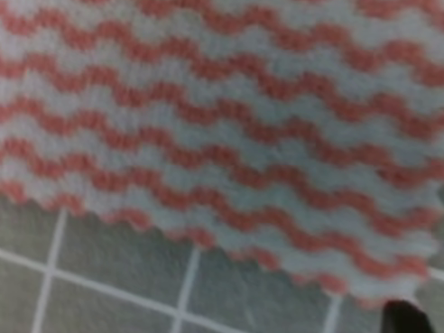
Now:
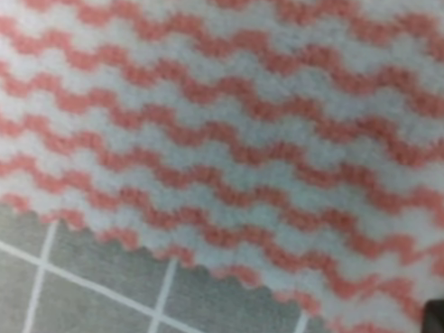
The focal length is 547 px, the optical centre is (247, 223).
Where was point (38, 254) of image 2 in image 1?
out of view
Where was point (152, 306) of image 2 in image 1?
[46, 261]
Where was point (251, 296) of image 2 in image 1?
[143, 240]
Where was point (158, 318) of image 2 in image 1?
[52, 273]
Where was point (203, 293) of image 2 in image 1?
[96, 242]
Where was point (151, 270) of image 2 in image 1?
[42, 224]
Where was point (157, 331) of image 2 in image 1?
[52, 287]
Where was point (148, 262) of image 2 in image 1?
[38, 216]
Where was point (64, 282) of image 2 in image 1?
out of view
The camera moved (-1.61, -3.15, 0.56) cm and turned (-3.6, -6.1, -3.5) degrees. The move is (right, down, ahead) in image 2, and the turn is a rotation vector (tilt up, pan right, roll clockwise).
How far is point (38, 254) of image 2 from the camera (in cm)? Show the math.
Match in image 1: out of view, so can't triangulate
Estimated depth ~ 20.1 cm
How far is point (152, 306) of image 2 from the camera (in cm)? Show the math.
Match in image 1: (46, 261)
Lens distortion: small
Without the rotation = (46, 261) rotated by (3.6, 6.1, 3.5) degrees = (109, 216)
Parallax in y = 216 - 306 = -90 px
Pixels from centre = 216 - 223 = -7 px
Depth = (focal length * move down - pixels from centre * move ahead) / parallax = (547 * (-3.15) - (-7) * 0.56) / (-90) = (-1723.05 - (-3.92)) / (-90) = -1719.13 / (-90) = 19.1 cm
